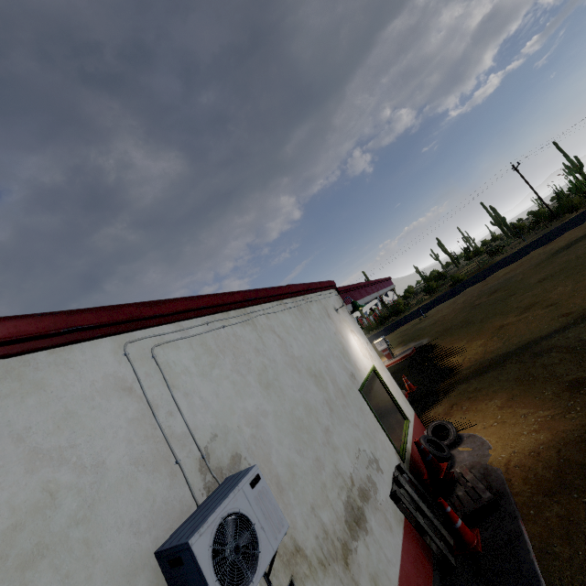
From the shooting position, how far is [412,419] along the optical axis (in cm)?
751

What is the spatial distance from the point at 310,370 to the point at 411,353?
14.9 meters

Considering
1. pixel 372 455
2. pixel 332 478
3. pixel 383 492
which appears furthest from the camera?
pixel 372 455

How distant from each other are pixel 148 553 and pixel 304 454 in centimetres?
204

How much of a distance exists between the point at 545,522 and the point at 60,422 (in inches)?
241

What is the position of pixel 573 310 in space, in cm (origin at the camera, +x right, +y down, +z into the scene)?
(972, 62, 1015)

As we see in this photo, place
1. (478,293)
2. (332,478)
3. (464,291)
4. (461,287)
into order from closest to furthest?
(332,478) < (478,293) < (464,291) < (461,287)

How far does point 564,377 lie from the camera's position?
700 cm

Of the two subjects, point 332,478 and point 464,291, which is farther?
point 464,291

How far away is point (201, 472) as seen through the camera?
2500mm

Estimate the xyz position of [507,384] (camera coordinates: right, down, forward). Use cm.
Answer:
(601, 255, 820)

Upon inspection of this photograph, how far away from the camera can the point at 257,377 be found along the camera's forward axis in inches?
148

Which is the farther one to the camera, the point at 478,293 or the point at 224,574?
the point at 478,293

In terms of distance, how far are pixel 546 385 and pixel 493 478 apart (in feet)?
10.6

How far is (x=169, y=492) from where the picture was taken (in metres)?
2.23

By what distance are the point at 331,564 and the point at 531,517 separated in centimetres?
347

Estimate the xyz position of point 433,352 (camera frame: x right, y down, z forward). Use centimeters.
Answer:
(749, 320, 1561)

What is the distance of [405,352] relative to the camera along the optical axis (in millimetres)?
18359

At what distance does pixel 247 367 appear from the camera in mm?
3707

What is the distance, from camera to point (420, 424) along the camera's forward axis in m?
7.82

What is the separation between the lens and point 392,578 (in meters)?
3.61

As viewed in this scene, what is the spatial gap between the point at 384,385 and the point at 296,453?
445 centimetres

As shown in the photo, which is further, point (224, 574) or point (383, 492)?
point (383, 492)
